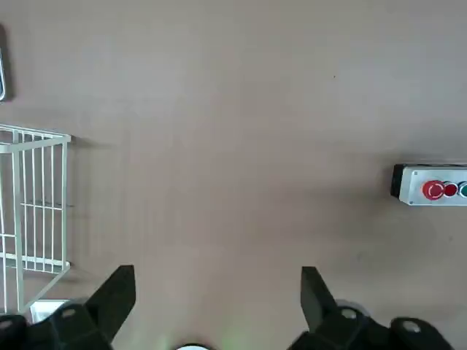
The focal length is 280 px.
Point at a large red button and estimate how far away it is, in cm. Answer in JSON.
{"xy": [433, 189], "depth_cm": 52.4}
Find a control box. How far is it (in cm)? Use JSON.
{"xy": [419, 184], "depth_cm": 53.5}
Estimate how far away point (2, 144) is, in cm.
43.0
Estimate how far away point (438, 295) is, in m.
0.665
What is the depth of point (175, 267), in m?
0.653
